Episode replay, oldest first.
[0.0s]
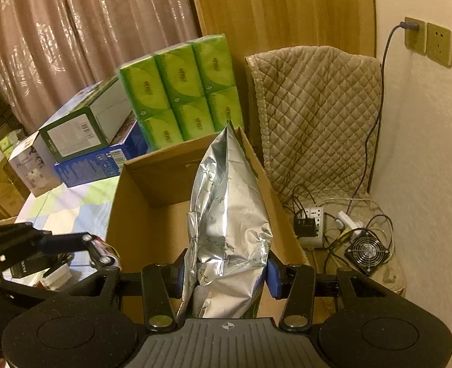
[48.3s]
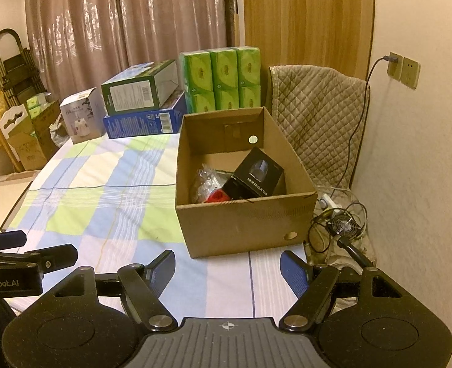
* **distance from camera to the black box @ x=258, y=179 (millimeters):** 415
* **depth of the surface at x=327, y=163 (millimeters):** 924
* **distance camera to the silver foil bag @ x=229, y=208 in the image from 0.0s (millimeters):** 132
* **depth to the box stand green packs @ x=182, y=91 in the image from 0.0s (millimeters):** 485
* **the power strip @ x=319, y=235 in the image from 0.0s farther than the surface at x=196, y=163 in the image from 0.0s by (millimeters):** 266
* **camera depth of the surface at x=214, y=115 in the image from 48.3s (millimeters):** 574
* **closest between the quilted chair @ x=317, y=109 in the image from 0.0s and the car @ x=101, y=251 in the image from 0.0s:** car
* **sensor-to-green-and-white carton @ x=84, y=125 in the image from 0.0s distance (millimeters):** 471
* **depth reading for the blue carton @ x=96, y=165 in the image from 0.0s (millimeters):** 554
